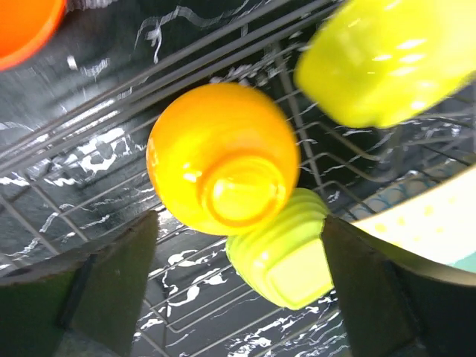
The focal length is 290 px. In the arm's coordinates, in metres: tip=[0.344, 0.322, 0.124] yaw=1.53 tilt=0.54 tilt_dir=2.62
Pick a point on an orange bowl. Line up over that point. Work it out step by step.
Orange bowl: at (30, 21)
Spot straight below the gripper: (226, 199)
Gap right in the image: about -0.091 m
Gap up in the image: about 0.094 m
Image right, in the arm's axes = (cos(yaw), sin(yaw)) = (cos(1.53), sin(1.53)) = (0.041, 0.999)
Image up, in the arm's axes = (-sin(yaw), cos(yaw)) = (-0.999, 0.041)
Move = gap right * image right + gap up * image up = -0.091 * (0.041, 0.999) + 0.094 * (-0.999, 0.041) = (-0.098, -0.087) m
New position = tip + move = (0.344, 0.322) + (-0.098, -0.087) = (0.246, 0.235) m
Distance to move = sqrt((-0.098)^2 + (-0.087)^2) = 0.131 m
Lined up before the move (within 0.02 m)? 0.131 >= 0.02, so no
